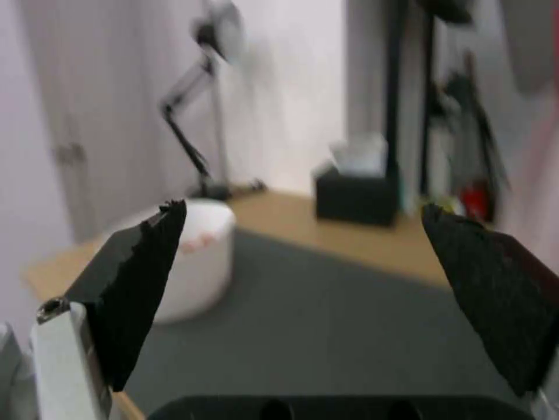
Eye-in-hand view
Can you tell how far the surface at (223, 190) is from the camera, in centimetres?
97.9 cm
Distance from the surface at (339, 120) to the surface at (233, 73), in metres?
0.444 m
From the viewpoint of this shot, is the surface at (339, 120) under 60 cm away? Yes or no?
No
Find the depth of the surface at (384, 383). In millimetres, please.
340 mm
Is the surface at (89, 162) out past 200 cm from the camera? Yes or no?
No
